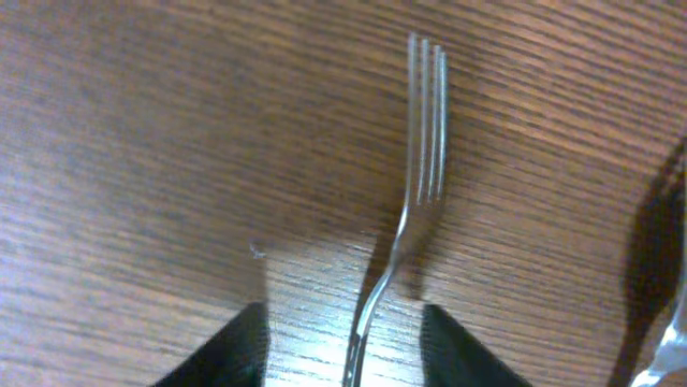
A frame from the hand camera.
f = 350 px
estimated depth of the fork near (424,141): 3.8 inches
point (474,31) distance from viewpoint: 3.6 inches
true distance the fork near (424,141) to point (174,246): 3.0 inches
point (437,165) distance from viewpoint: 3.9 inches
point-to-point distance point (433,33)–point (20,73): 4.1 inches
point (174,246) depth estimate: 3.8 inches
point (404,158) depth: 3.8 inches
